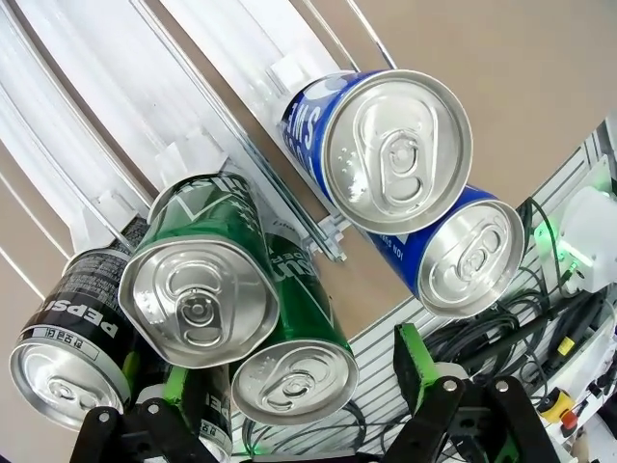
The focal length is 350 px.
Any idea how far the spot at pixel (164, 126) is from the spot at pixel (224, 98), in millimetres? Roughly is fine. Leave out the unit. 42
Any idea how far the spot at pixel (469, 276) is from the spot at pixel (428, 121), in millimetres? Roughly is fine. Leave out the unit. 62
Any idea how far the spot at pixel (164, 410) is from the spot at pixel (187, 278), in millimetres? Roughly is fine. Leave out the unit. 41
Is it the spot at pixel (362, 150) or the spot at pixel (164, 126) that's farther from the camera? spot at pixel (164, 126)
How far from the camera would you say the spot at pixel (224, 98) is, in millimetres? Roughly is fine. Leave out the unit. 206
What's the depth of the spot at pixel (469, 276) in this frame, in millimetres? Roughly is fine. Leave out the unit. 124
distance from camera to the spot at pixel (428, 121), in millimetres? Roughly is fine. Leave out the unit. 98
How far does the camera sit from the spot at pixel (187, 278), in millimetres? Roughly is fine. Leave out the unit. 104
